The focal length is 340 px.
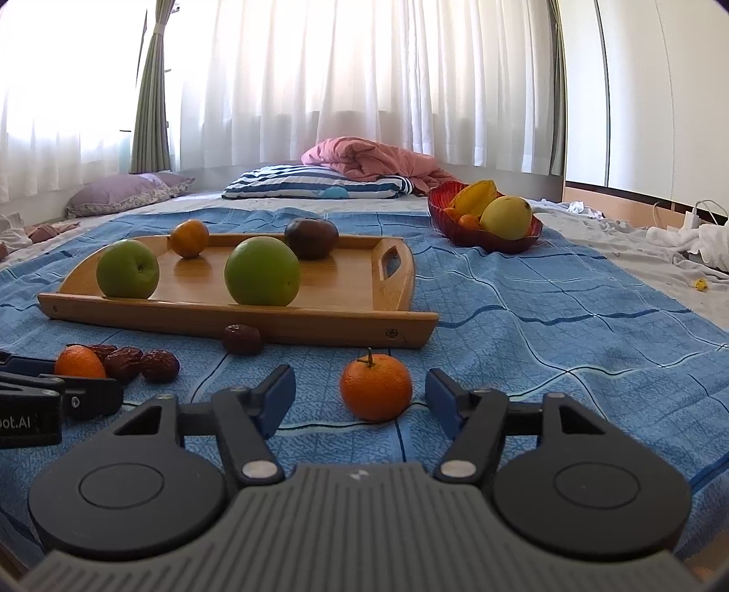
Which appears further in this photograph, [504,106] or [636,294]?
[504,106]

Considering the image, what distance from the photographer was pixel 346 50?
145.9cm

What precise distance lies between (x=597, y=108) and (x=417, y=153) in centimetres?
90.6

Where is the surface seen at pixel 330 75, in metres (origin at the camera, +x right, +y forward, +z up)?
(-0.158, 1.498, 1.109)

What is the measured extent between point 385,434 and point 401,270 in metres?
0.172

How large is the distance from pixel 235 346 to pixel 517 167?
6.139ft

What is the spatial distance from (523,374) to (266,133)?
178.5cm

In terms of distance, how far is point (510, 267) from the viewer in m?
0.415

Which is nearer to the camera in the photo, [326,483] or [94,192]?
[326,483]

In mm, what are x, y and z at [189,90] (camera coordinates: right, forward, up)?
(-961, 1480, 1118)

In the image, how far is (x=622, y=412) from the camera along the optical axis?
0.455ft

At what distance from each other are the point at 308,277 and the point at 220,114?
171.3cm

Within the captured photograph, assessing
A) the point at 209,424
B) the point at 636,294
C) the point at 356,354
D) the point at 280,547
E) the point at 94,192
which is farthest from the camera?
the point at 94,192

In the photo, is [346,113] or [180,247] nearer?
[180,247]

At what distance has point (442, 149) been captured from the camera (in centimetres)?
163.3

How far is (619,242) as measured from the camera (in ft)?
2.125

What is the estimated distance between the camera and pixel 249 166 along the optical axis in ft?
5.487

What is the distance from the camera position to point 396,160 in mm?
1302

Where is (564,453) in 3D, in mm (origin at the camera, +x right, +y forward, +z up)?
(42, 55, -34)

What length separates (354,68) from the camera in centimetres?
150.2

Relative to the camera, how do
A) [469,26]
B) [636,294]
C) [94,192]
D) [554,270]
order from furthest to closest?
[469,26]
[94,192]
[554,270]
[636,294]

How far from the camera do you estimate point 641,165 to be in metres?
0.897

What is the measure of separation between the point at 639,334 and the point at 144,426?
1.169 feet
